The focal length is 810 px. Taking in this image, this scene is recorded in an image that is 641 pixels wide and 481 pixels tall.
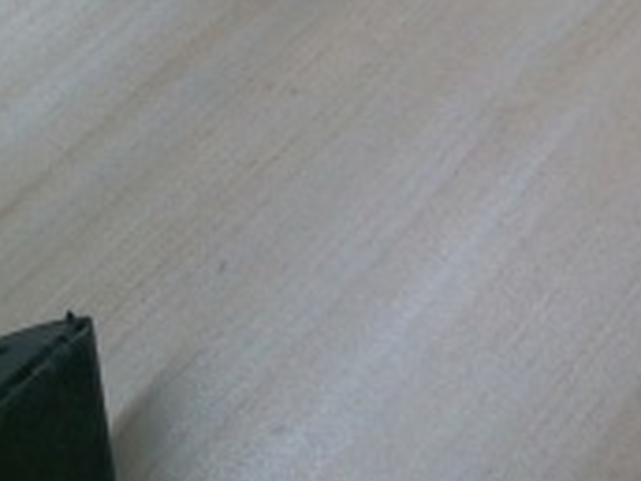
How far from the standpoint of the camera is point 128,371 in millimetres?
139

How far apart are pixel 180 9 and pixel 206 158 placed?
0.132 ft

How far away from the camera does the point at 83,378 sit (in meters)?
0.092

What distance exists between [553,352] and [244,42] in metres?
0.091

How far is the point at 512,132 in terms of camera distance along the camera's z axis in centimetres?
15.3

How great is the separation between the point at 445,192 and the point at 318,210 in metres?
0.023

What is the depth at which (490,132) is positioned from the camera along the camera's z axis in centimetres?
15.3

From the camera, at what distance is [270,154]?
15.7cm

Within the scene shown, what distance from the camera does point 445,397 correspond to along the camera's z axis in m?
0.128

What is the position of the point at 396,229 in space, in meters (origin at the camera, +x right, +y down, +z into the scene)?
(0.014, -0.002, 0.145)

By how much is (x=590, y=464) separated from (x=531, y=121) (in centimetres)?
6.7

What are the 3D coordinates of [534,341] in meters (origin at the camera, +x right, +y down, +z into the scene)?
(0.036, 0.017, 0.131)

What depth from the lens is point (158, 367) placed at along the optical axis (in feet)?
0.453

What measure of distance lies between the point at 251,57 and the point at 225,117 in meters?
0.016

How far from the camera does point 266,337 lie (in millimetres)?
138

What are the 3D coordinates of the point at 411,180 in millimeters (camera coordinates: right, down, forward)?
(17, -11, 150)

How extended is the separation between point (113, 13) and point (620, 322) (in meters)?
0.123

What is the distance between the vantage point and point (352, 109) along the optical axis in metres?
0.160
